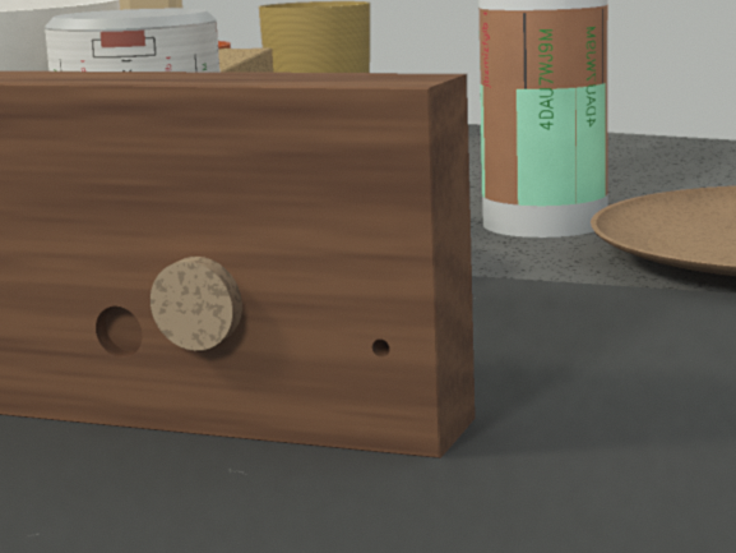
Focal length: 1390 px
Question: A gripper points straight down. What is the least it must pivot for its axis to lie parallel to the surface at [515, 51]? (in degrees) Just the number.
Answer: 0

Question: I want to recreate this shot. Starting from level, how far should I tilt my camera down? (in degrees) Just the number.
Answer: 14

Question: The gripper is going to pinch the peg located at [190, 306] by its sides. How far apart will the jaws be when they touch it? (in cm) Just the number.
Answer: 2.6

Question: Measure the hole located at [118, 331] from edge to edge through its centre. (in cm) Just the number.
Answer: 1.6

